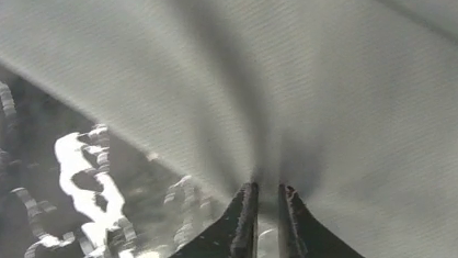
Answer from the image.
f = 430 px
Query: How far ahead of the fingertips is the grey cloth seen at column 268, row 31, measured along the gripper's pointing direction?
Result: Roughly 0.029 meters.
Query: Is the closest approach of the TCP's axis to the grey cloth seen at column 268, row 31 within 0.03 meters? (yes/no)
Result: No
